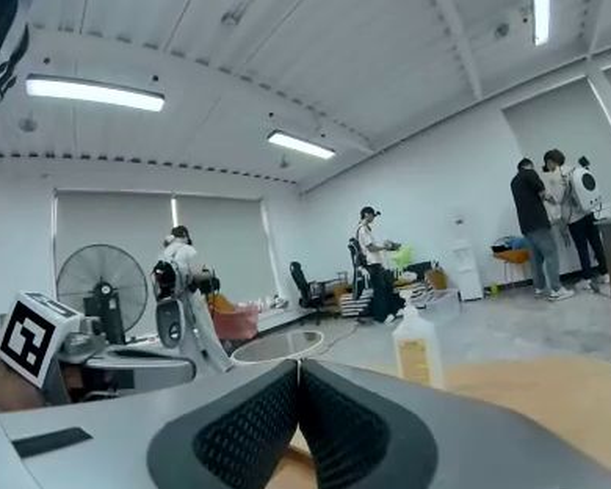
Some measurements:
The spot at (253, 234) — depth (meters)? A rough figure will do.
I'd estimate 4.3 metres.

Range to the standing fan (meters)? A rough figure will do. Not visible? Then just say "missing".
Depth: 1.6 metres.

If I'm looking through this camera, how far away is the spot at (502, 149) (meters)? A rough figure will do.
Approximately 2.6 metres.

